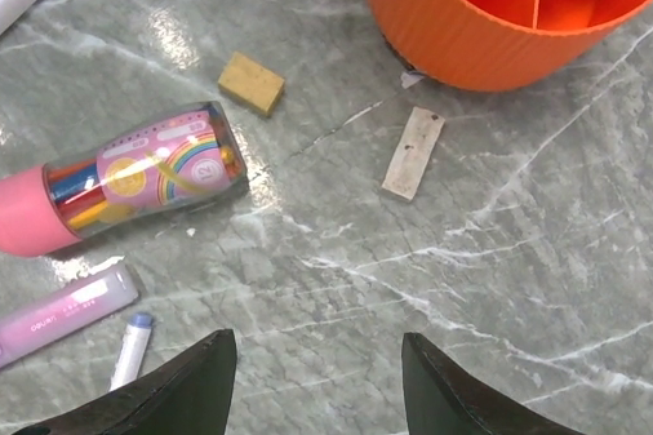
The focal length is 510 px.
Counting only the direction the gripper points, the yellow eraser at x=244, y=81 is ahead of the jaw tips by 19 cm.
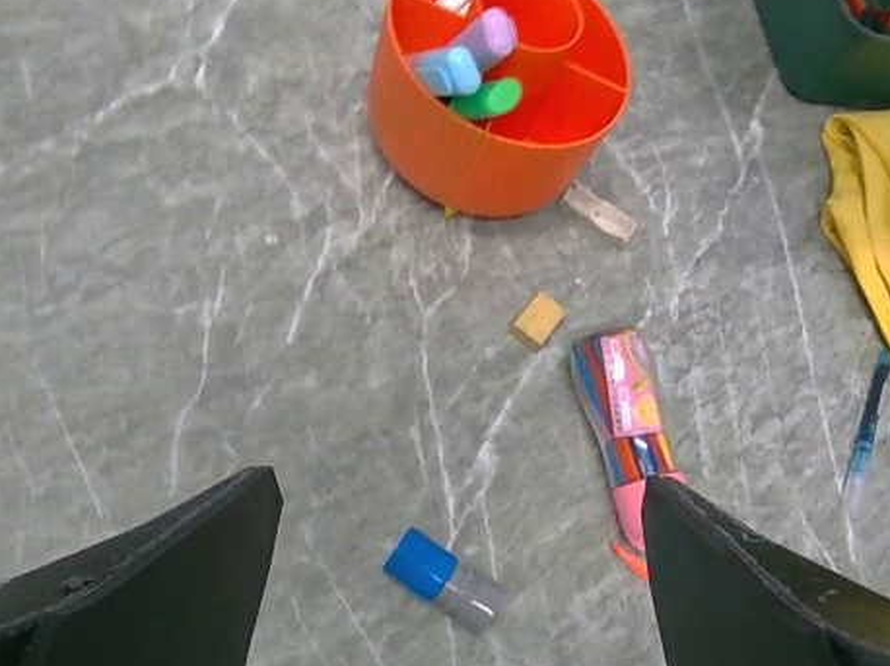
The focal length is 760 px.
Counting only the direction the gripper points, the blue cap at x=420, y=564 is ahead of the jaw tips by 10 cm.
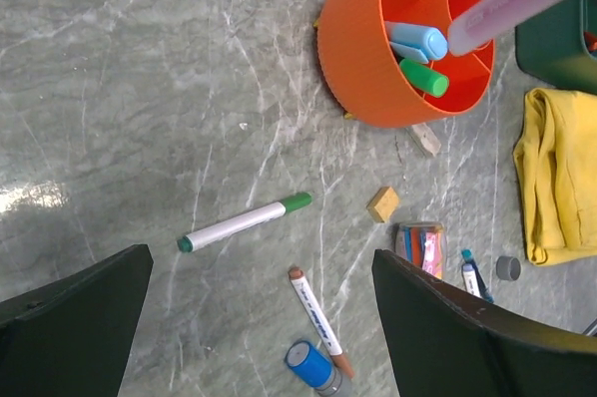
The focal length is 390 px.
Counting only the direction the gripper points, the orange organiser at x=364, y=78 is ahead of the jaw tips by 20 cm.
